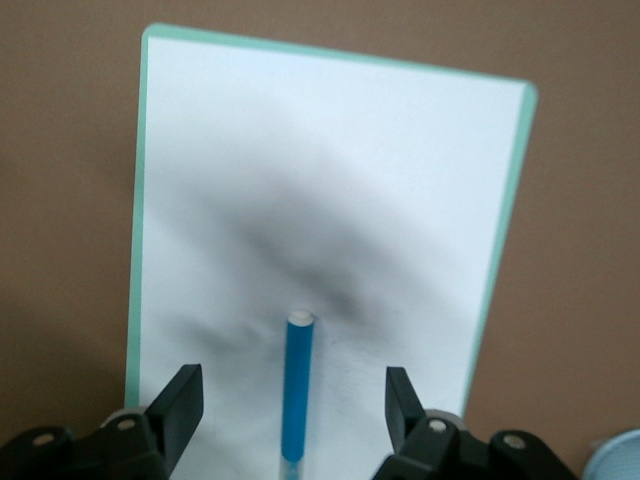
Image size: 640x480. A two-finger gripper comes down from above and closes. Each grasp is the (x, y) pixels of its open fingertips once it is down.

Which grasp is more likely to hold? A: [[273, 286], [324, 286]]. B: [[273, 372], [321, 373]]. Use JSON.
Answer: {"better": "B", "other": "misses"}

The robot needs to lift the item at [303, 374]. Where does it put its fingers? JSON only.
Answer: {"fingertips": [[274, 387], [320, 387]]}

